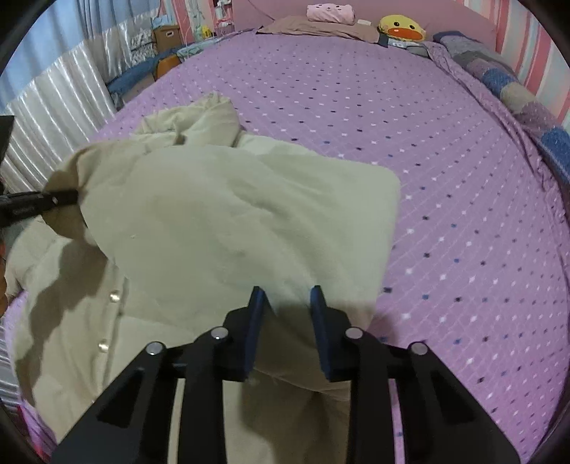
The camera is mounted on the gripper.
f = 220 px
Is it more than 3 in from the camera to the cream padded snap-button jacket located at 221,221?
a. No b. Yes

b. Yes

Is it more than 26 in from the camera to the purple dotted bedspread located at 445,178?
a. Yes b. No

b. No

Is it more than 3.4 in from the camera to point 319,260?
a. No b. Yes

b. Yes

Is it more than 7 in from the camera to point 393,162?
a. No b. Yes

b. Yes

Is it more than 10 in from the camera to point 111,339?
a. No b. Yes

a. No

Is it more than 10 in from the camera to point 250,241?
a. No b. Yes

a. No

